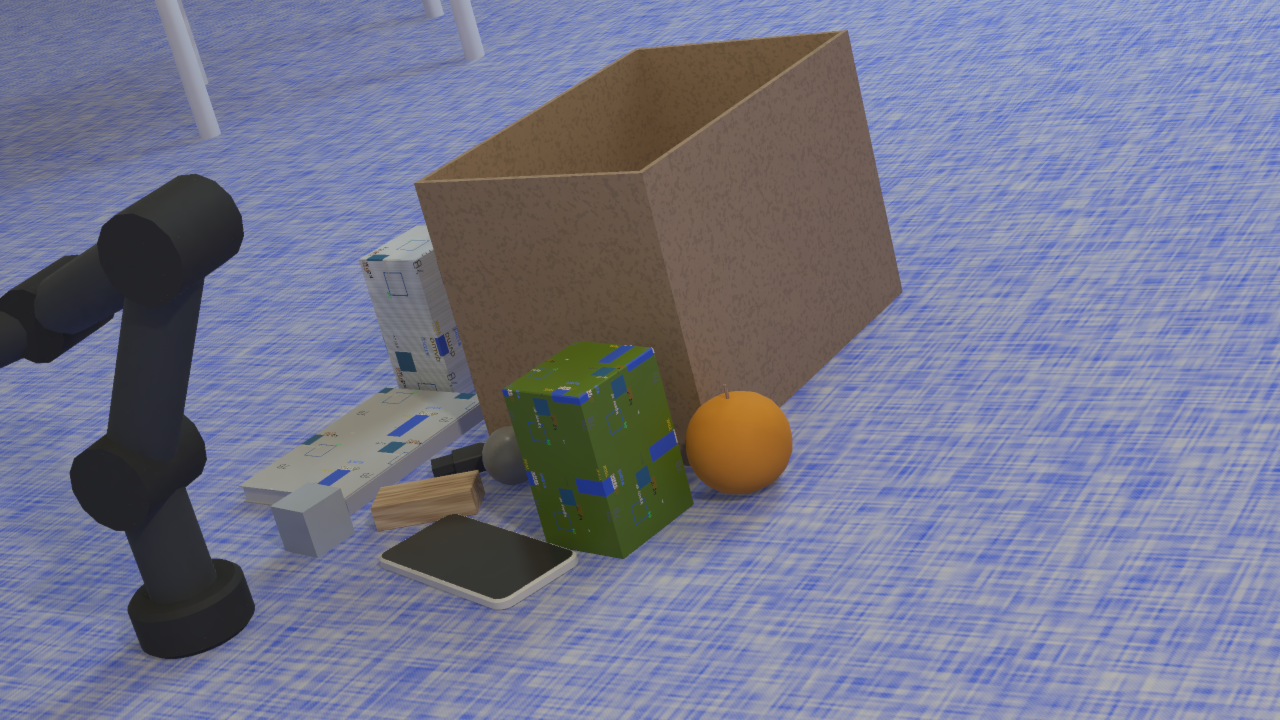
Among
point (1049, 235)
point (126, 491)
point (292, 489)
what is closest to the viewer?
point (126, 491)

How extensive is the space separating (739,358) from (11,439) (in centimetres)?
75.3

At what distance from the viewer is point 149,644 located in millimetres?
1356

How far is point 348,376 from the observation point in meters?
1.78

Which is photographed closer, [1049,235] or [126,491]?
[126,491]

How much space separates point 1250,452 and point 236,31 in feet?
8.43

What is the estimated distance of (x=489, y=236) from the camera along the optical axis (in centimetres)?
144.6

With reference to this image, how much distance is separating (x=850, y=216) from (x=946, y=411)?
0.719 feet

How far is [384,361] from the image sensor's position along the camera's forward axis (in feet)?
5.88

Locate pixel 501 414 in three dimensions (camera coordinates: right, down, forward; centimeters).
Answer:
(-10.3, 4.1, 151.9)

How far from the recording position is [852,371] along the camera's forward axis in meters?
1.52

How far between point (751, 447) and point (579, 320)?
172 millimetres

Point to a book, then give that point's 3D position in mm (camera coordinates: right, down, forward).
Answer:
(370, 446), at (-208, 67, 1579)

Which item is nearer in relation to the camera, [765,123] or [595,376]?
[595,376]

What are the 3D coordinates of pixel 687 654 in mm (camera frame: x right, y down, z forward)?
(28, 173, 1200)

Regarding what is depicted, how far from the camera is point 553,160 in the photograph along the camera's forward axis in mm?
1587

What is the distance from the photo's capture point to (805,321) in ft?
4.99

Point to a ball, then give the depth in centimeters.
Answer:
(504, 457), 145.7 centimeters

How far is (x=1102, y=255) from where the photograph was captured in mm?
1614
